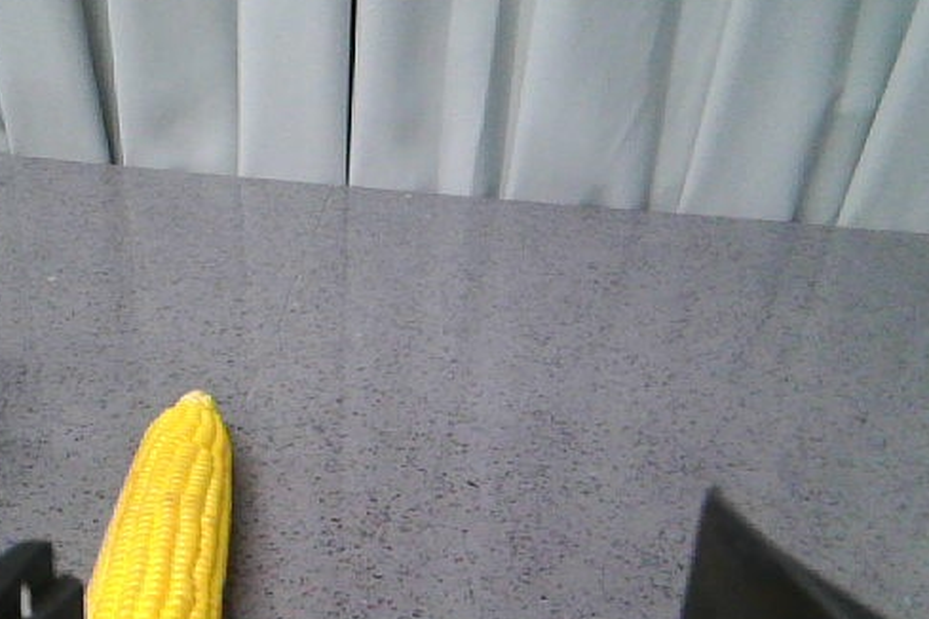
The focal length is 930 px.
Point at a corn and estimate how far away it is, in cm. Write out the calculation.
Location: (162, 555)
Edges: (100, 554), (228, 569)
Span in pixels = √((228 - 100)² + (569 - 554)²) = 129 px
Physical span ≈ 4.8 cm
Distance from the camera = focal length × physical span / span in pixels = 930 × 4.8 / 129 = 34.6 cm
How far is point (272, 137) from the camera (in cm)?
75.6
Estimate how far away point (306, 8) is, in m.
0.70
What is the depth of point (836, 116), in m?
0.71
